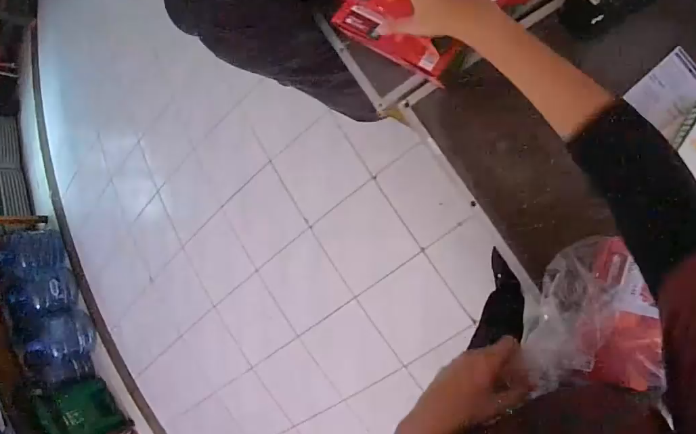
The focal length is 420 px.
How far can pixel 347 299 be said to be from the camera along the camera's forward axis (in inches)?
58.08

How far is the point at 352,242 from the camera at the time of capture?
146.4 centimetres

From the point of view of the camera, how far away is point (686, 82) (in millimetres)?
382

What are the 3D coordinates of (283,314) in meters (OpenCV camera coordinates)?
(-0.259, 0.375, 1.577)

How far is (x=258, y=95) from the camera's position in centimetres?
160.3

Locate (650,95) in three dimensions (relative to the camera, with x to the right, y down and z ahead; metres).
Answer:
(0.375, -0.159, 0.406)

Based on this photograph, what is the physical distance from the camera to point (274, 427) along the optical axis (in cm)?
158.9

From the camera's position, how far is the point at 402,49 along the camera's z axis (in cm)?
48.5

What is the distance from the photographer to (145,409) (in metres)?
2.00

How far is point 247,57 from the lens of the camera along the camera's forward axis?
2.322 feet

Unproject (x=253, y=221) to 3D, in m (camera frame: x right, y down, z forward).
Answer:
(-0.381, 0.017, 1.632)

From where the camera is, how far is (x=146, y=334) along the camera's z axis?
194.9 cm
